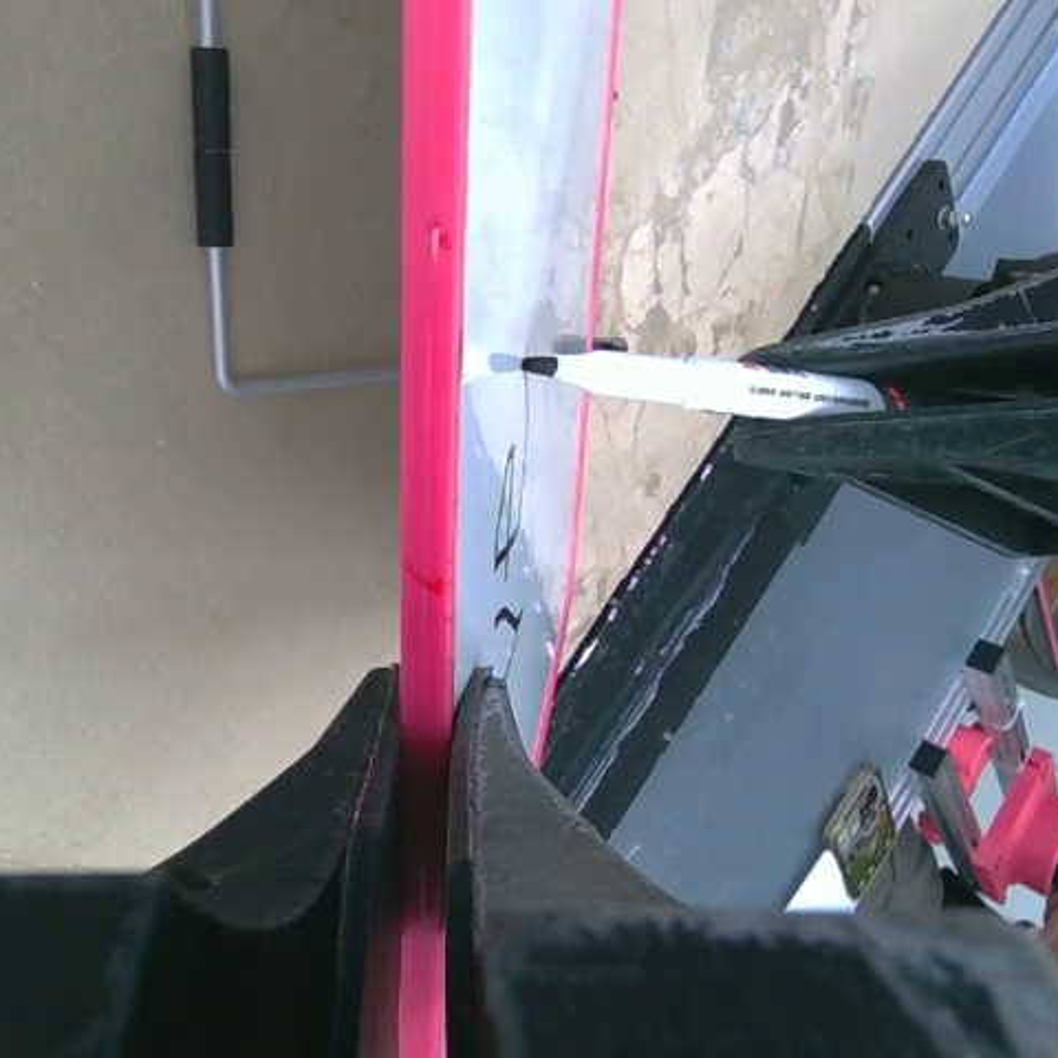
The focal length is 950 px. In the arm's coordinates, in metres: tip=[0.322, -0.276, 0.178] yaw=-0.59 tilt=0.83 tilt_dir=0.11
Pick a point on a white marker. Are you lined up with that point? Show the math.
White marker: pixel (704, 384)
Going straight down, the gripper lands at: (75, 464)
Error right in the picture ≈ 0.066 m
Error up in the picture ≈ 0.041 m
Picture right, in the arm's axes = (cos(yaw), sin(yaw)) = (cos(-0.59), sin(-0.59)) = (0.831, -0.556)
Picture up, in the arm's axes = (-sin(yaw), cos(yaw)) = (0.556, 0.831)
Move = error right * picture right + error up * picture up = 0.066 * (0.831, -0.556) + 0.041 * (0.556, 0.831) = (0.078, -0.003) m
Target = tip + move = (0.322, -0.276) + (0.078, -0.003) = (0.400, -0.279) m
Length of the move = sqrt(0.078^2 + (-0.003)^2) = 0.078 m
Lined up (within 0.02 m)? 0.078 >= 0.02, so no
